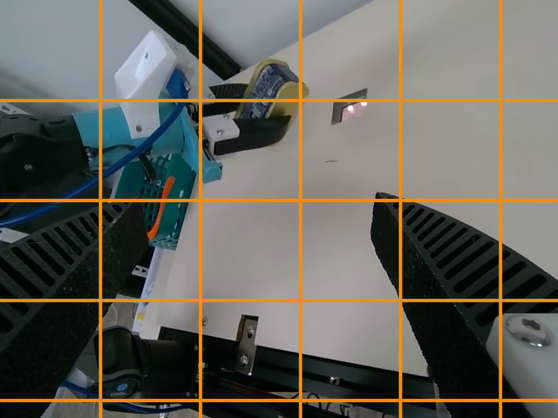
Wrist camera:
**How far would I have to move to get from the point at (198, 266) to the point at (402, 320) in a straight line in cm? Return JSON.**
{"value_cm": 41.2}

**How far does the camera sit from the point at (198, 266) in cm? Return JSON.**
{"value_cm": 66.8}

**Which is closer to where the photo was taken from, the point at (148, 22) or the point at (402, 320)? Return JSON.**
{"value": "point at (402, 320)"}

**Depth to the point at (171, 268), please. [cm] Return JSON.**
{"value_cm": 72.6}

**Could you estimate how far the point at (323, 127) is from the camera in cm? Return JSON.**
{"value_cm": 58.1}

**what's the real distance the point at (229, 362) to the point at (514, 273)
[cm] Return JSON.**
{"value_cm": 52.4}

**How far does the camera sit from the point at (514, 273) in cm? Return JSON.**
{"value_cm": 7.4}

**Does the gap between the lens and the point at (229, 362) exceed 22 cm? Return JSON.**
{"value": true}

